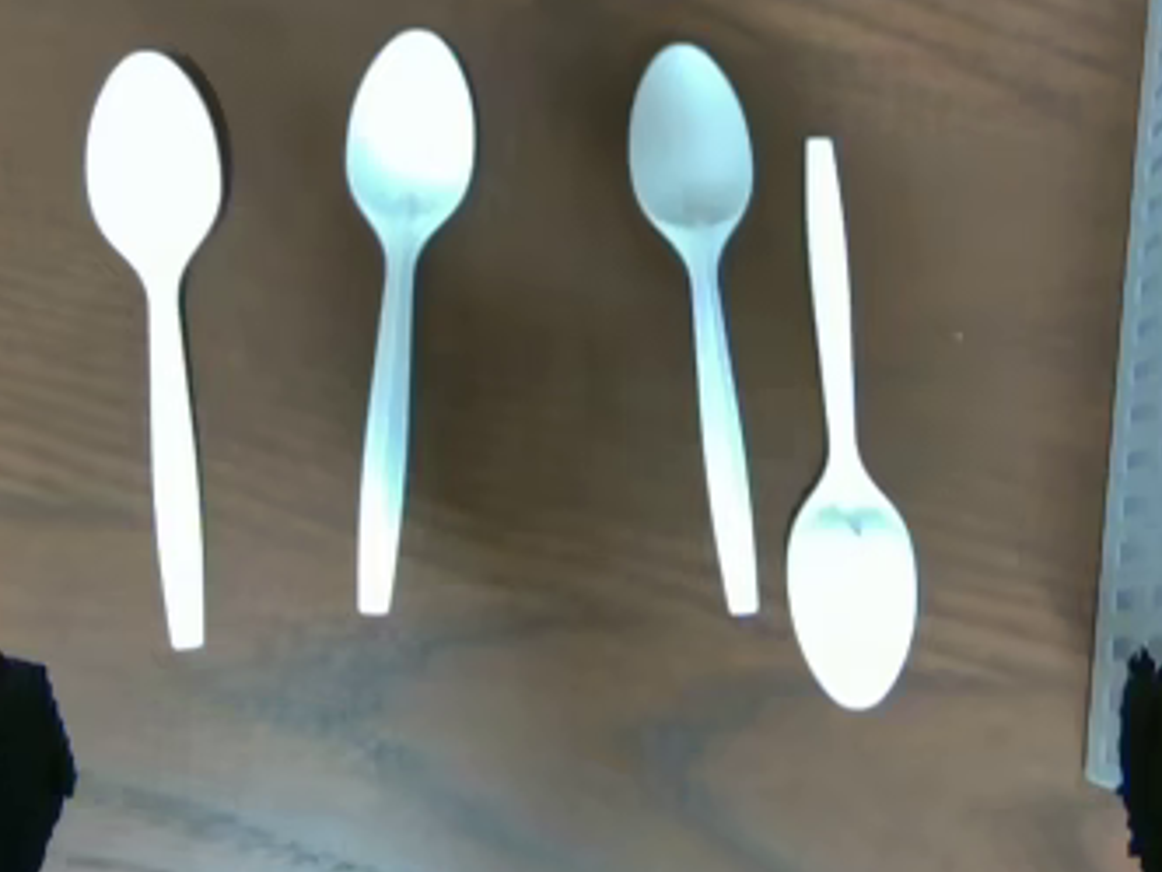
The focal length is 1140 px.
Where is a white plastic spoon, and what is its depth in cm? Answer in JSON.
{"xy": [155, 148], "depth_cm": 32.9}
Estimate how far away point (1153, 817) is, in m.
0.09
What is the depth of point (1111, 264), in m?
0.36
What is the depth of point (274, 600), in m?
0.31
